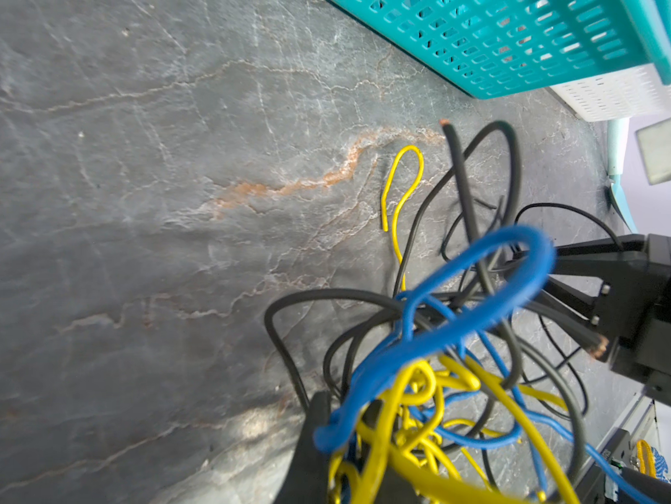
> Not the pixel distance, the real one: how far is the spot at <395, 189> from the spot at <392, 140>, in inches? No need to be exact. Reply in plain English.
A straight line from the spot at <395, 189> to the spot at <392, 140> would be 1 inch long.
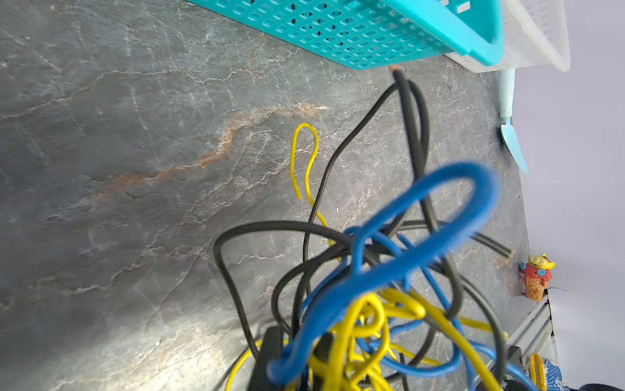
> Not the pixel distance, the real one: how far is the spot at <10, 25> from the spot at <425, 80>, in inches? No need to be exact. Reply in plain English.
A straight line from the spot at <10, 25> to the spot at <425, 80> would be 14 inches long.
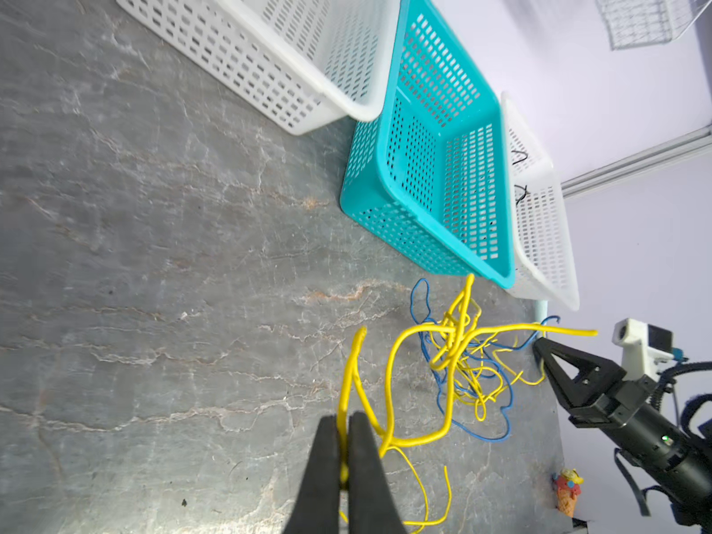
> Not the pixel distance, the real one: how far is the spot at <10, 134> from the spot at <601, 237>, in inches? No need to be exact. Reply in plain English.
A straight line from the spot at <10, 134> to the spot at <601, 237> would be 40 inches long.
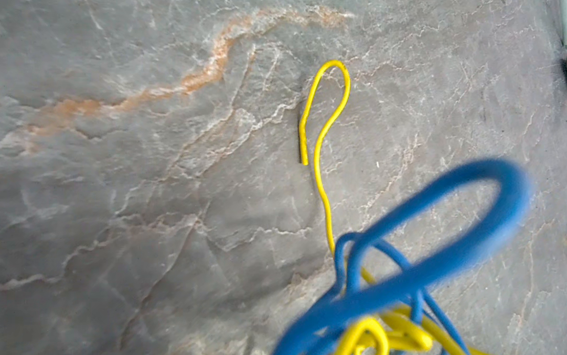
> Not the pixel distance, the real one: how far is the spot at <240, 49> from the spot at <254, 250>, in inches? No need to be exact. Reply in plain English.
A straight line from the spot at <240, 49> to the spot at <254, 250> would be 3 inches long.
